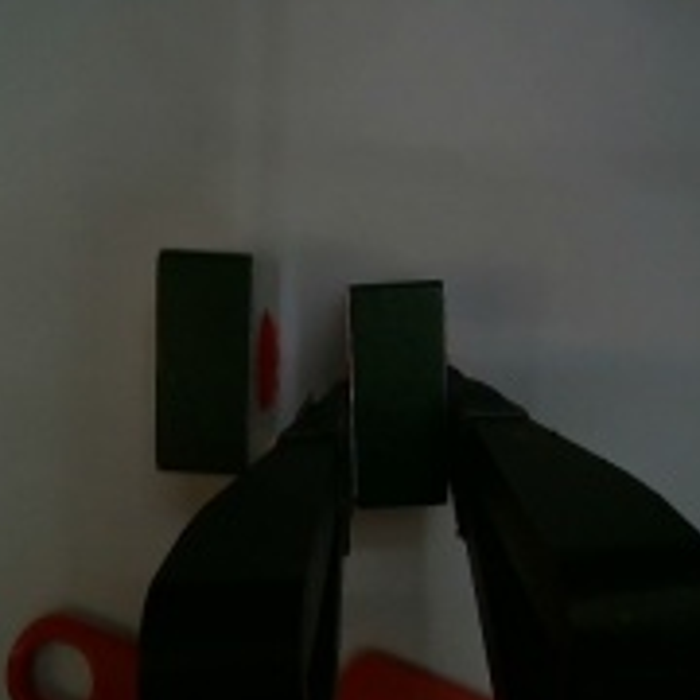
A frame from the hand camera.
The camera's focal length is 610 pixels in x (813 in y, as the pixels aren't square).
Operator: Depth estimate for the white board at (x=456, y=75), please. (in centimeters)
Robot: 16.0 centimetres.
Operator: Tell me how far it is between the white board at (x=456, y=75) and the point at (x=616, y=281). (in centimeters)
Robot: 6.0 centimetres.
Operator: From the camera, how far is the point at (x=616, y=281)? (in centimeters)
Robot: 16.1 centimetres.
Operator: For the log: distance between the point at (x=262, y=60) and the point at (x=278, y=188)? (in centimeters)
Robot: 2.6 centimetres.
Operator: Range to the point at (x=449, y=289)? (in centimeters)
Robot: 16.3 centimetres.
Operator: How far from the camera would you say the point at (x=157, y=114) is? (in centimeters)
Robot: 16.4 centimetres.
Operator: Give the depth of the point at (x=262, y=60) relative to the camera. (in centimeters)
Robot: 16.2 centimetres.
